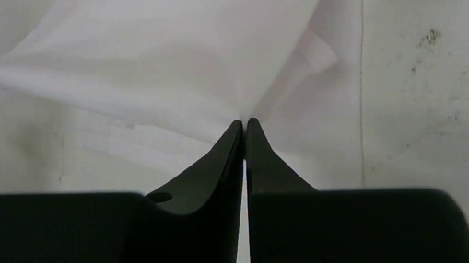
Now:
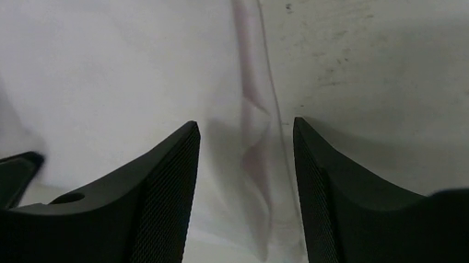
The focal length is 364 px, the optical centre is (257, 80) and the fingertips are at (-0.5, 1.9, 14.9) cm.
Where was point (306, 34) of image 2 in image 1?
[425, 92]
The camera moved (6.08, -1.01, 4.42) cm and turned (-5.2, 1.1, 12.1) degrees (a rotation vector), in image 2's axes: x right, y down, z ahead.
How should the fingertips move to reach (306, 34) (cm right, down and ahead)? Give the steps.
Same point in image 1: (425, 92)
Lens distortion: small
Corrected for the turn = (425, 92) rotated by (5.2, -1.1, -12.1) degrees = (413, 25)
Shift in x = 413 − 306 = 107 px
Pixels from centre = 413 − 257 = 156 px
Depth = (focal length × move right − pixels from centre × move ahead) ÷ shift = (364 × 6.08 − 156 × 4.42) ÷ 107 = (2213.12 − 689.52) ÷ 107 = 1523.6 ÷ 107 = 14.2 cm
Right of the camera = (x − centre x) × depth ÷ focal length = (306 − 257) × 14.2 ÷ 364 = 1.9 cm
Down from the camera = (y − centre y) × depth ÷ focal length = (34 − 80) × 14.2 ÷ 364 = -1.8 cm
Offset = (right, down, depth) − fingertips = (1.9, -1.8, 14.2) − (-0.5, 1.9, 14.9) = (2.4, -3.7, -0.7) cm
Between the fingers? no
